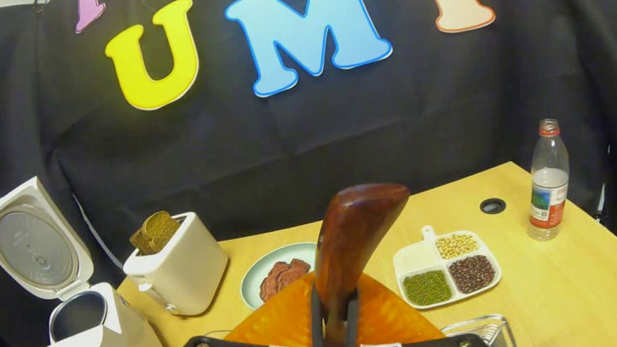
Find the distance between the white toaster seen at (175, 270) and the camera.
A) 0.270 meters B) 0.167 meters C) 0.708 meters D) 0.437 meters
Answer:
D)
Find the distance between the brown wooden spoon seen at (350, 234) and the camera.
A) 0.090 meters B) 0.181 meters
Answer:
A)
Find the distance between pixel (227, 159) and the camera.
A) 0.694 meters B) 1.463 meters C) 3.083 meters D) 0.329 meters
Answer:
A)
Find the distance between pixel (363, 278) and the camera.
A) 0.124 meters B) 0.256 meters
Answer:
A)
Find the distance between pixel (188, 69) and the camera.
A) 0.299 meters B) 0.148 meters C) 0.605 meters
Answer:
C)
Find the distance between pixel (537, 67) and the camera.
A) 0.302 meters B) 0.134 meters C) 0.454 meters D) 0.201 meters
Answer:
C)
